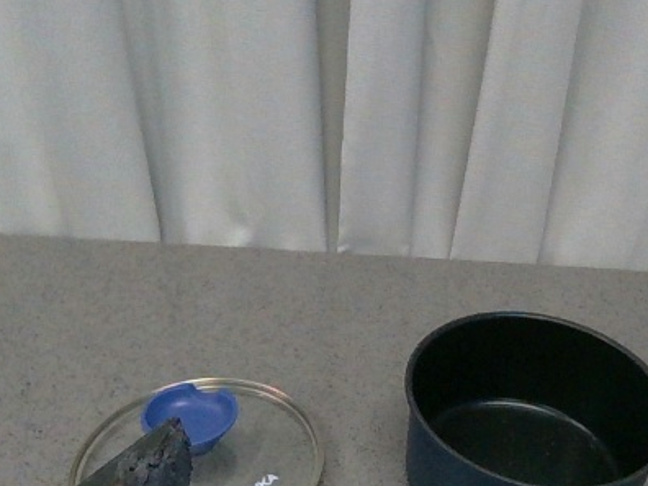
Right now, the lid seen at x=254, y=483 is 374 mm from the gripper tips.
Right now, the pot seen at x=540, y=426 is 422 mm from the gripper tips.
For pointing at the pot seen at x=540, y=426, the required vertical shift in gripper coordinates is down.
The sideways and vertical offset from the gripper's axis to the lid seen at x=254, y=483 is 108 mm to the left and 252 mm down.
